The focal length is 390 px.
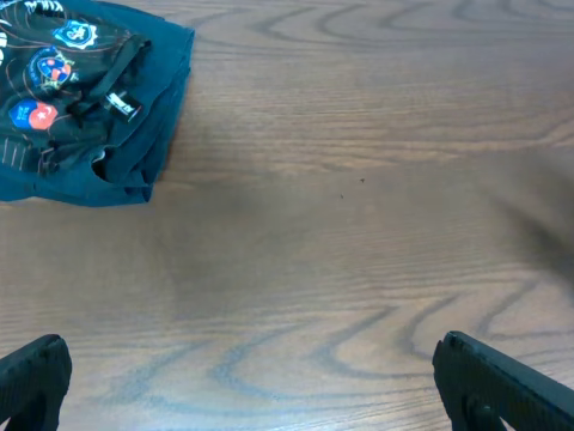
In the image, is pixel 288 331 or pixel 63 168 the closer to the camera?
pixel 63 168

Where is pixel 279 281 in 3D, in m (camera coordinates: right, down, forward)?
(-0.010, 0.076, 0.447)

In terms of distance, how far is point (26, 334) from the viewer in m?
0.378

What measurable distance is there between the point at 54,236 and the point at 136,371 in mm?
177

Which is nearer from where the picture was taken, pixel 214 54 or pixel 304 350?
pixel 304 350

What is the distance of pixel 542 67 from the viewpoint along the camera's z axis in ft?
2.103

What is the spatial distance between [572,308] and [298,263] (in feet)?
1.127

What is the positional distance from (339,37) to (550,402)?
0.606 meters

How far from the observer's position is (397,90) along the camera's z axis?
0.575m

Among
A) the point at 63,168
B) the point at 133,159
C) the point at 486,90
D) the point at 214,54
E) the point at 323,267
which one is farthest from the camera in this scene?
the point at 486,90

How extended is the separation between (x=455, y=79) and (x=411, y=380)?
0.433 metres

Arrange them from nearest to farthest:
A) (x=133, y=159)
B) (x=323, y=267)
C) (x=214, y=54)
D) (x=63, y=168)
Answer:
(x=63, y=168)
(x=133, y=159)
(x=323, y=267)
(x=214, y=54)

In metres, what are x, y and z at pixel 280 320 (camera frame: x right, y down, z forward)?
(-0.008, 0.116, 0.433)

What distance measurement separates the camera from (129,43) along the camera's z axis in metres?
0.411

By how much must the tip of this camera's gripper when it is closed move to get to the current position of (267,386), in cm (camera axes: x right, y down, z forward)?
(-1.2, 14.5, 31.2)

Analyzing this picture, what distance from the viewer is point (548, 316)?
1.617 ft

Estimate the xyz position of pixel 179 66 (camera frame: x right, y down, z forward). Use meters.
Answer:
(-0.129, -0.179, 0.457)

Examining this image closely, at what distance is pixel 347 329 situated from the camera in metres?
0.443

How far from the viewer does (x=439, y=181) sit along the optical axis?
1.750 ft

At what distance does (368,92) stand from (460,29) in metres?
0.215

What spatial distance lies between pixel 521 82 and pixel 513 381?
67.9 centimetres

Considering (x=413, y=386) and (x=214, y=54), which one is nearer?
(x=413, y=386)

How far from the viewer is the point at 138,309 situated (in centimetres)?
40.8

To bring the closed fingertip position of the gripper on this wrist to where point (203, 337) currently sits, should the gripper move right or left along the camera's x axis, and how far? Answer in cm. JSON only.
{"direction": "left", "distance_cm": 8.1}

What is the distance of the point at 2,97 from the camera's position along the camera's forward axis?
1.106ft

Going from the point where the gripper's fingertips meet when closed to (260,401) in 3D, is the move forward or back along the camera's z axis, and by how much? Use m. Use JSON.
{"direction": "forward", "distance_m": 0.306}

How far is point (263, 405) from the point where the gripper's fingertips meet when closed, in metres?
0.346
